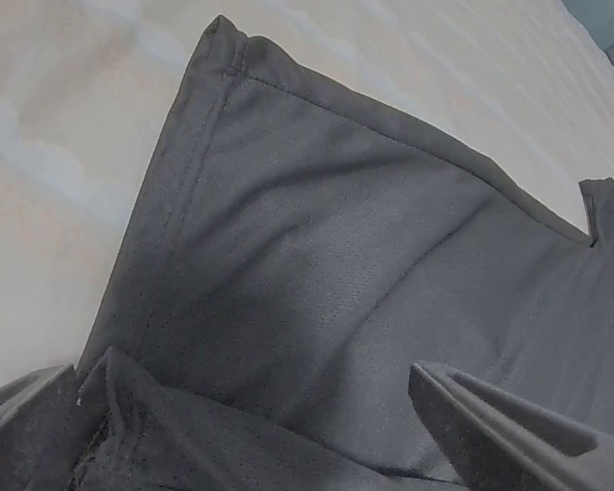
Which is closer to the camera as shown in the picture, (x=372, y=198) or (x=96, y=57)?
(x=96, y=57)

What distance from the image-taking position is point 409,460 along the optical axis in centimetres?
14.4

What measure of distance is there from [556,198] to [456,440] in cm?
31.5

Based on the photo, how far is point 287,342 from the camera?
0.129 metres

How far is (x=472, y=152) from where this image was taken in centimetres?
22.3

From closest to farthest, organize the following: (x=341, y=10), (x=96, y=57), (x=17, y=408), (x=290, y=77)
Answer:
1. (x=17, y=408)
2. (x=96, y=57)
3. (x=290, y=77)
4. (x=341, y=10)

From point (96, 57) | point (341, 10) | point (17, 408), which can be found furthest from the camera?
point (341, 10)

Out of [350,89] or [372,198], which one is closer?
[372,198]

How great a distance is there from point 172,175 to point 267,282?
0.052 m

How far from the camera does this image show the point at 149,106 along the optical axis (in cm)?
13.0

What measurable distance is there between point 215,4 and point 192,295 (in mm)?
150

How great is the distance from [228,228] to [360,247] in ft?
0.188

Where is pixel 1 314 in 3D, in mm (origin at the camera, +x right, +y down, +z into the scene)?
(-93, 25, 88)

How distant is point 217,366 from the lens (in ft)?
0.378

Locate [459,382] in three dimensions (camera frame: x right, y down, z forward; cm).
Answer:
(3.8, 3.4, 8.7)

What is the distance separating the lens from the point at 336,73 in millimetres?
193

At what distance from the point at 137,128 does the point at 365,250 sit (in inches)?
4.16

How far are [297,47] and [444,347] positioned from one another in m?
0.172

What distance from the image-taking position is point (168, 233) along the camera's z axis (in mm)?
118

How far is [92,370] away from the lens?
0.317 feet

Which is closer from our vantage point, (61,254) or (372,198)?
(61,254)

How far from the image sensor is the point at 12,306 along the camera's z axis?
9.1 cm

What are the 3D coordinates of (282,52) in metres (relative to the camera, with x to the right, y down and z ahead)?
(-0.009, -0.089, 0.154)
